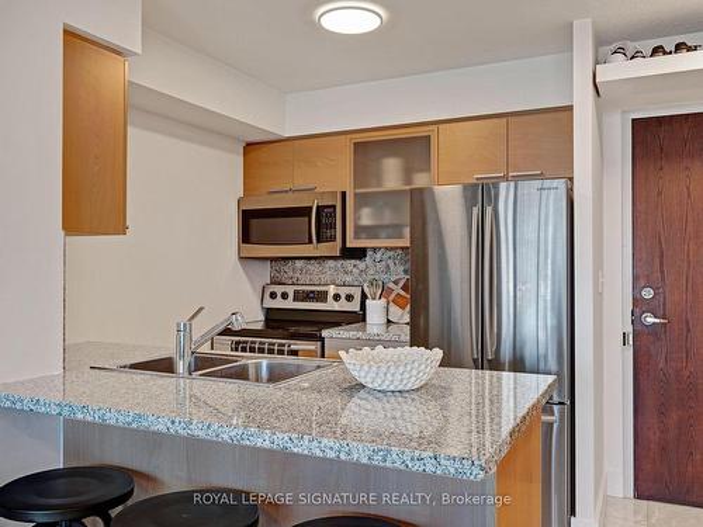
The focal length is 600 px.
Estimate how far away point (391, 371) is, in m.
1.587
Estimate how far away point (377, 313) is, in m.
3.818
